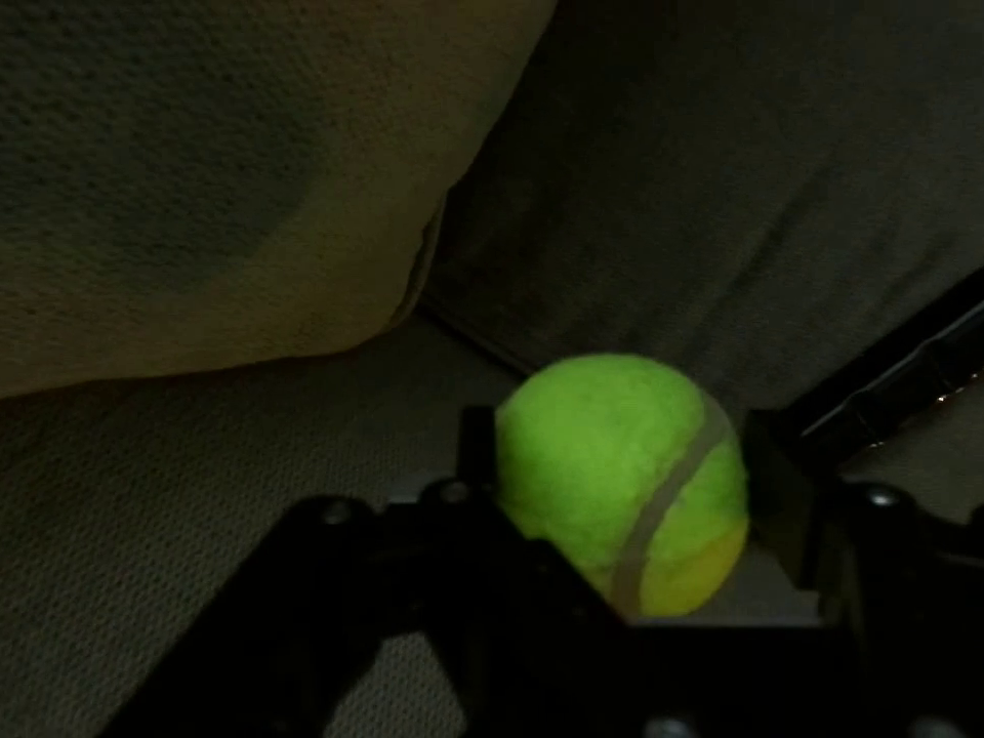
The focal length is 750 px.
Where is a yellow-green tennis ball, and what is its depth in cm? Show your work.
Location: (617, 442)
Edges: (522, 387), (734, 561)
Apparent span = sqrt((734 - 522)**2 + (561 - 387)**2) = 274 px
Real span ~ 5.8 cm
Distance from the camera = focal length * real span / apparent span = 750 * 5.8 / 274 = 15.9 cm
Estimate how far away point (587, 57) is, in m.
0.387
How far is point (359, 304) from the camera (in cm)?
32.3
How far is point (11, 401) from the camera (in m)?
0.270
